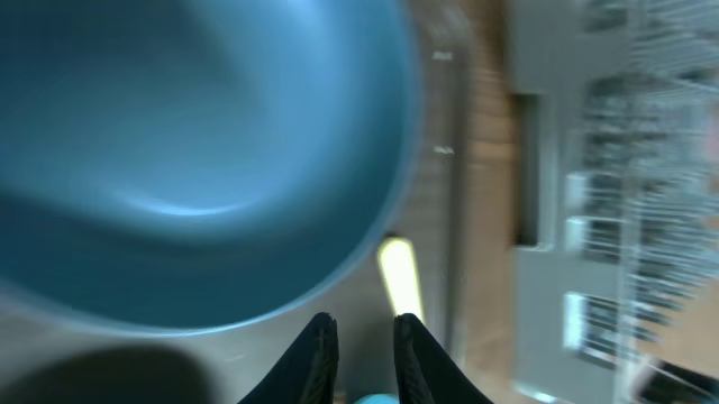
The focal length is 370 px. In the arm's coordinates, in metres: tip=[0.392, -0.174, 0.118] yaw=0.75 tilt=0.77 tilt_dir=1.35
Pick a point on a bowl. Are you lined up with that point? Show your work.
Bowl: pixel (191, 146)
Going straight down, the gripper lands at: (226, 262)
Error right in the image ~ -0.010 m
Error up in the image ~ 0.056 m
Image right, in the arm's axes = (cos(yaw), sin(yaw)) = (cos(0.75), sin(0.75)) = (0.732, 0.682)
Image up, in the arm's axes = (-sin(yaw), cos(yaw)) = (-0.682, 0.732)
Move = error right * image right + error up * image up = -0.010 * (0.732, 0.682) + 0.056 * (-0.682, 0.732) = (-0.046, 0.034) m
New position = tip + move = (0.392, -0.174) + (-0.046, 0.034) = (0.346, -0.140) m
Distance to move = sqrt((-0.046)**2 + 0.034**2) = 0.057 m
Lined up (within 0.02 m)? 0.057 >= 0.02, so no
